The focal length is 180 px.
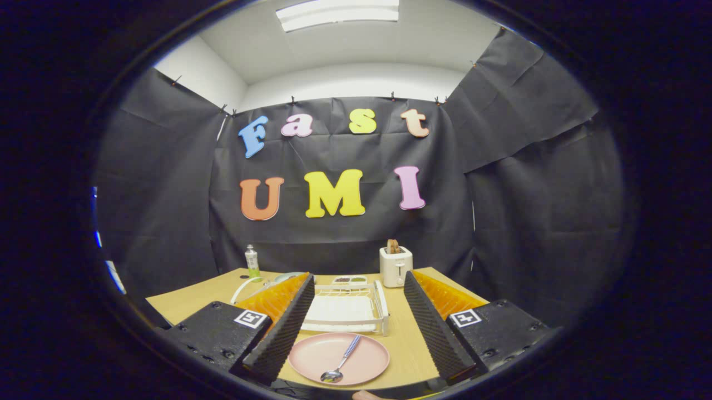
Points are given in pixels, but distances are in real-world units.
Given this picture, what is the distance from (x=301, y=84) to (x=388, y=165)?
137.9cm

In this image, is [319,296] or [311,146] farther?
[311,146]

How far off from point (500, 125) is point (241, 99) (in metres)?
2.37

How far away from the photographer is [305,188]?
1.03 m

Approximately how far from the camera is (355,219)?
3.366ft

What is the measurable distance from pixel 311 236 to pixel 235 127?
116.6 centimetres

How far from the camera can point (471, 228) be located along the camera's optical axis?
1.02 meters

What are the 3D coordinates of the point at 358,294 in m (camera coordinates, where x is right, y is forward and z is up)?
(-0.009, 0.591, -0.385)

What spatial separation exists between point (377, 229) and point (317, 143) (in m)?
0.72

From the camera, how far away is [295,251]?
3.177ft

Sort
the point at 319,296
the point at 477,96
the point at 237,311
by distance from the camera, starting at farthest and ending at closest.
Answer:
1. the point at 477,96
2. the point at 319,296
3. the point at 237,311

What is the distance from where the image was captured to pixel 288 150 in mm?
1050

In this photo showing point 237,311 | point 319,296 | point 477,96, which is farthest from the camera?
point 477,96

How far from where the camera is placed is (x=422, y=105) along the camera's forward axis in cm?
118.3

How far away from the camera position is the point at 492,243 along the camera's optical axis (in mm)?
814

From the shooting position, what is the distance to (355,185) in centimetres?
105.5

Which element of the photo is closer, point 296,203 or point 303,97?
point 296,203

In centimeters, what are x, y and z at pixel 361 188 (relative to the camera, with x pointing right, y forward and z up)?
(0.5, 105.6, 11.3)

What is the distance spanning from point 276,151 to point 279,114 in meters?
0.39

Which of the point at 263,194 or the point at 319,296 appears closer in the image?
the point at 319,296

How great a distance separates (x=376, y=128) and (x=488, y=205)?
92.2 centimetres

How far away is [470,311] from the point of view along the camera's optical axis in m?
0.06

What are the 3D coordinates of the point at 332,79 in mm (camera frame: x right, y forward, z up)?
(-286, 1339, 1430)
